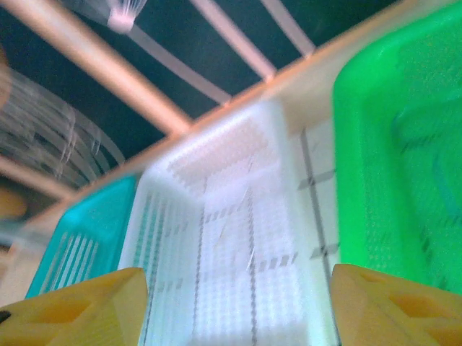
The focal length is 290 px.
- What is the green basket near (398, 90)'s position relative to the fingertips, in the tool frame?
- 19.1 cm to the right, 1.5 cm up and 26.8 cm forward
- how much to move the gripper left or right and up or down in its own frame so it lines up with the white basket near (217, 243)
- 2.3 cm to the left and 21.3 cm down
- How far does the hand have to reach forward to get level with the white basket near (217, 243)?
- ~27.5 cm
